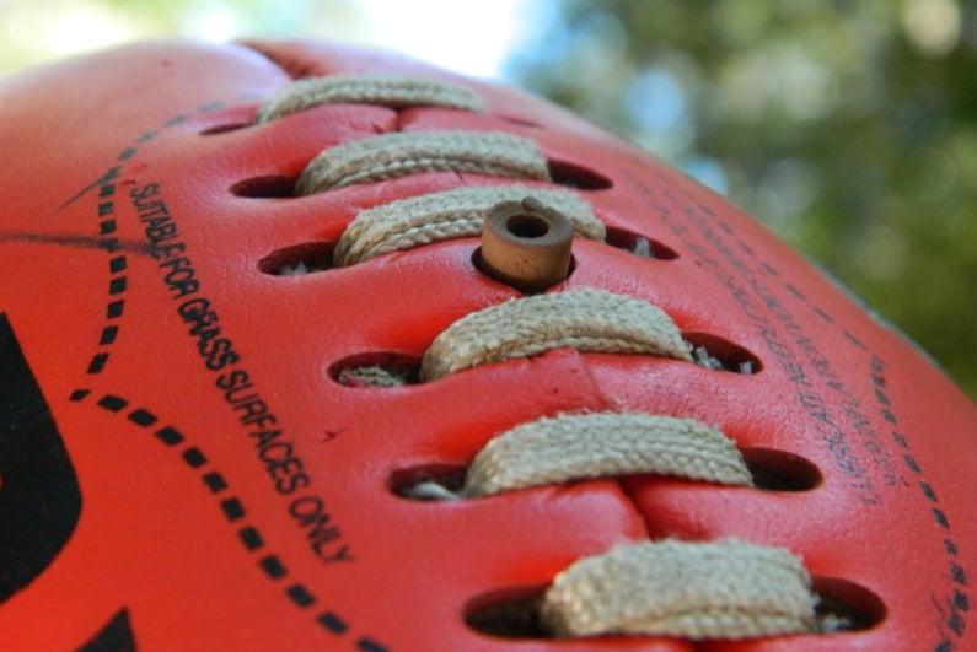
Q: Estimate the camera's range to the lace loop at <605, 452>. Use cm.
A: About 15.3 centimetres
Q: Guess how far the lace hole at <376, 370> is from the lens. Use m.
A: About 0.164 metres
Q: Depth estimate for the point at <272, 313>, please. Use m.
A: About 0.166 metres
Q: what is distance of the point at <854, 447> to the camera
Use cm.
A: About 17.1 centimetres
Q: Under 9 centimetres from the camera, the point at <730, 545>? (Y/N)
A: N
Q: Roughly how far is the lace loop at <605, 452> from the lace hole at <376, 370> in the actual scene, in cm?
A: About 2.6 centimetres
